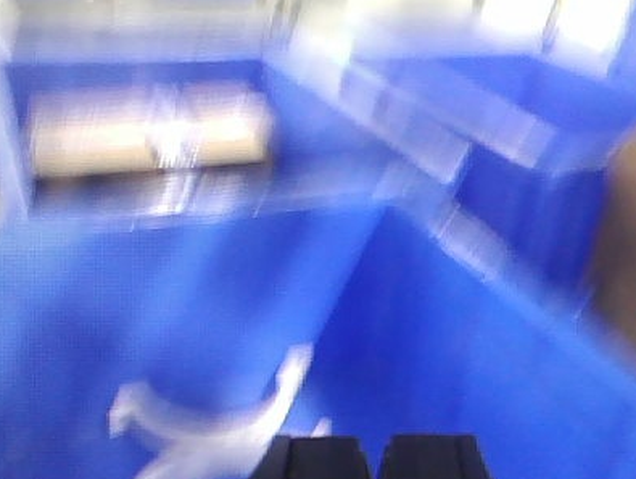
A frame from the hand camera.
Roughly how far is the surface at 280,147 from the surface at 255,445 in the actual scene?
approx. 44.0 centimetres
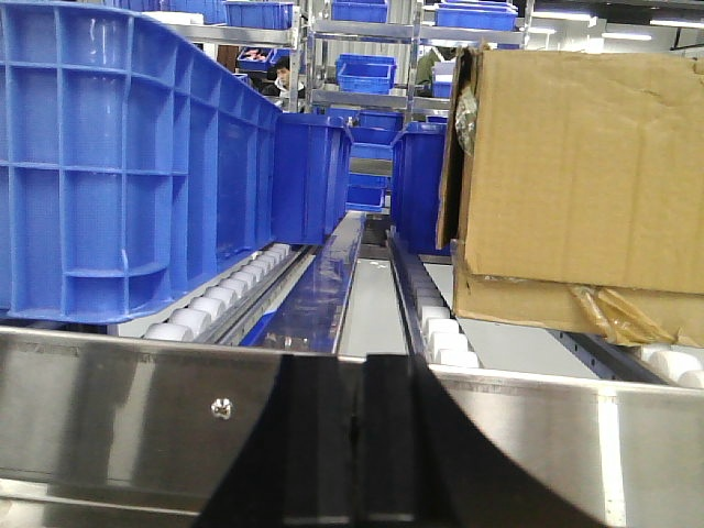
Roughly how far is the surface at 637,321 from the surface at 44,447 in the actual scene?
approx. 37.0 centimetres
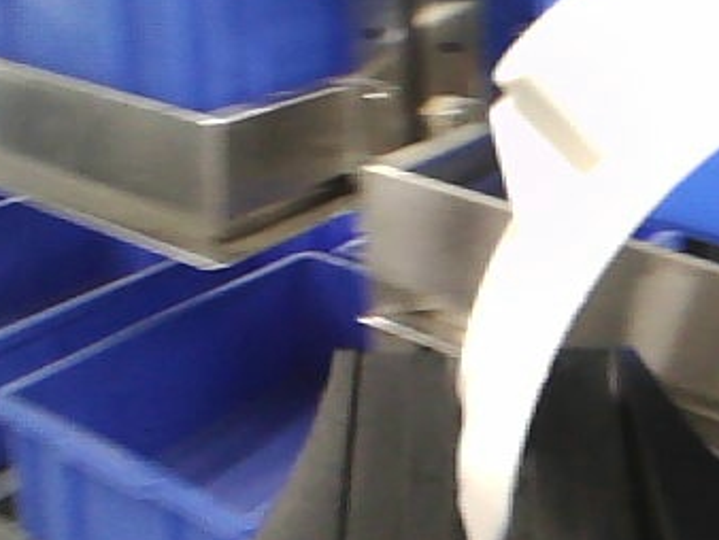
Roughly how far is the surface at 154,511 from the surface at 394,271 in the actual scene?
approx. 47.0 centimetres
